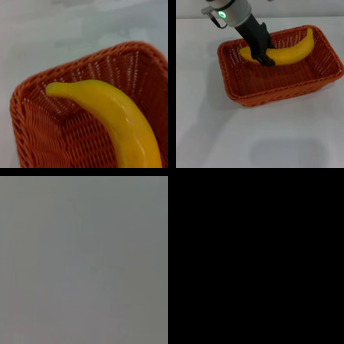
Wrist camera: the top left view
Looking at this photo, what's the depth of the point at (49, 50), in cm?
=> 40.9
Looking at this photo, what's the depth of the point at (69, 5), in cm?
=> 45.8
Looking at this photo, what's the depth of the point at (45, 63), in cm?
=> 39.5
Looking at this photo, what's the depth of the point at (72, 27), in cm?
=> 42.9
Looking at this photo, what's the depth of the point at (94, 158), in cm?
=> 29.9
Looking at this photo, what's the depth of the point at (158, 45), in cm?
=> 38.1
